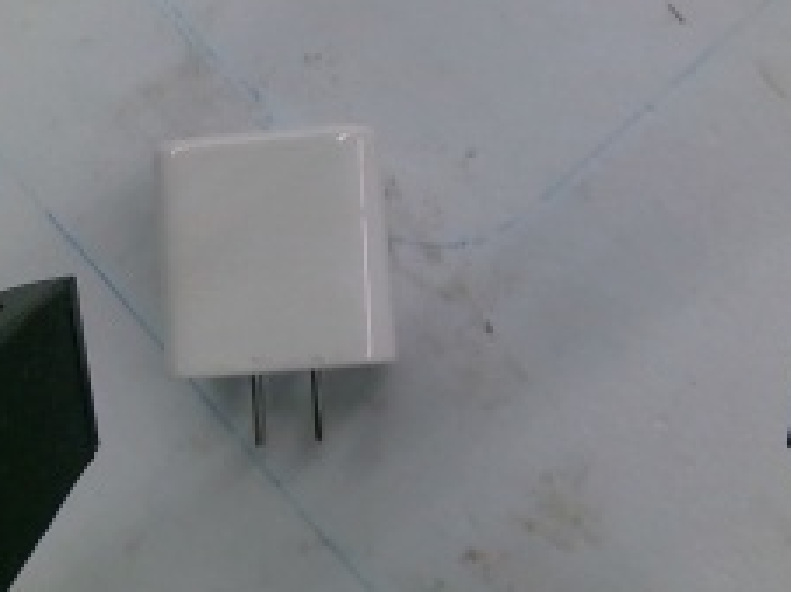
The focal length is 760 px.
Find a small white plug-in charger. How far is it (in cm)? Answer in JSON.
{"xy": [278, 250], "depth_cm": 15.0}
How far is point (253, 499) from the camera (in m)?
0.17
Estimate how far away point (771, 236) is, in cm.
17.4
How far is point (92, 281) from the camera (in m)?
0.18
